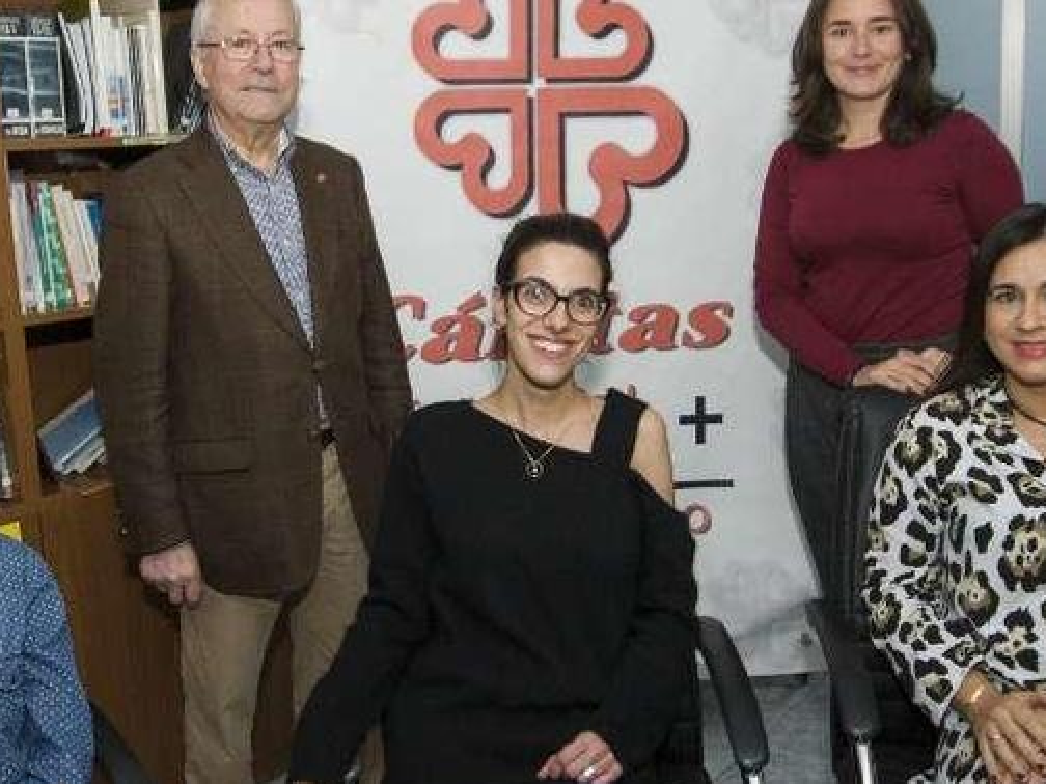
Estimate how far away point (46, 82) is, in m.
2.830
